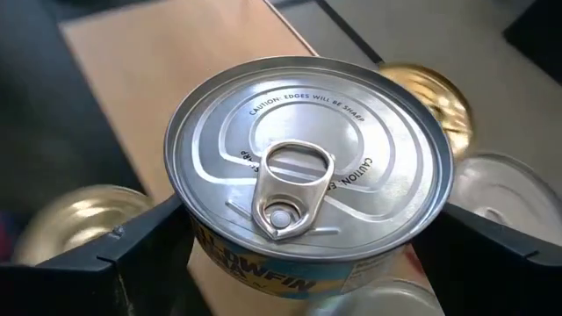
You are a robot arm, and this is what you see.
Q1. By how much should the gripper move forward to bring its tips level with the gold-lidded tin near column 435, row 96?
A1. about 0.122 m

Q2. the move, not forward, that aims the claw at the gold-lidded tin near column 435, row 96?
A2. 0.107 m to the right / 0.024 m up

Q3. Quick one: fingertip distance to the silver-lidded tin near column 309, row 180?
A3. about 0.031 m

